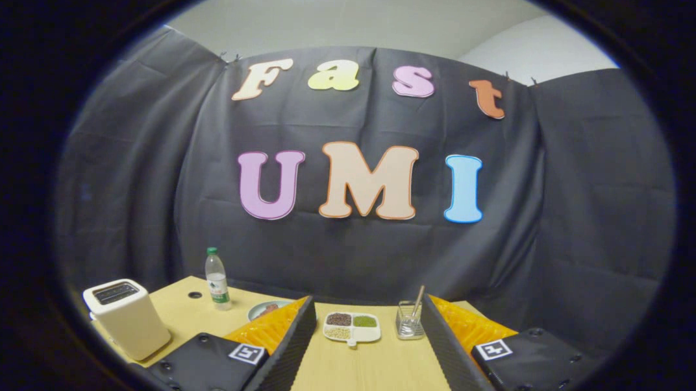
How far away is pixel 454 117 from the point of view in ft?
2.596

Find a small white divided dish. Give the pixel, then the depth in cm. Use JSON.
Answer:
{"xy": [352, 327], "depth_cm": 48.8}

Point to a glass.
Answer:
[410,321]

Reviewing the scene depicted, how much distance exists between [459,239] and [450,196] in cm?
20.4

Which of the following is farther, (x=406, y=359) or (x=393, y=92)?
(x=393, y=92)

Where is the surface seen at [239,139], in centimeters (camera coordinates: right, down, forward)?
(-47.8, -29.2, 81.6)

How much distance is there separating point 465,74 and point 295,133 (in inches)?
37.01

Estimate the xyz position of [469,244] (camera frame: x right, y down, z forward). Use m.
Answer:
(0.482, 0.214, 0.725)

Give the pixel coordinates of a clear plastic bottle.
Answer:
(217, 287)

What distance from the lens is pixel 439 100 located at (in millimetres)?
801

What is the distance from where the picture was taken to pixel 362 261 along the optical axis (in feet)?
2.496

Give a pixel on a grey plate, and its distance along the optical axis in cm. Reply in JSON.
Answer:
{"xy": [254, 312], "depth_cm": 51.2}

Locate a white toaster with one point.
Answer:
(126, 316)

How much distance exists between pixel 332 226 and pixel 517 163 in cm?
89.4

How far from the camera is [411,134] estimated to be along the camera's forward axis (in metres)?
0.778

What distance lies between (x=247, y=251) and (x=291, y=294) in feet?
0.905

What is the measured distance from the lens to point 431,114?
0.790m

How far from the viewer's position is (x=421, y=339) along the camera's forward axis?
1.420 feet

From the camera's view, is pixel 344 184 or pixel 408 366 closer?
pixel 408 366

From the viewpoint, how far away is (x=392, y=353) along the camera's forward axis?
1.249ft

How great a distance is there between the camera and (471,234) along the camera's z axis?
2.414 ft

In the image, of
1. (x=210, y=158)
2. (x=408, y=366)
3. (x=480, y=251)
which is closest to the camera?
(x=408, y=366)

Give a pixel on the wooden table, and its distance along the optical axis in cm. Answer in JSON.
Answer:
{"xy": [372, 371], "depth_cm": 30.7}
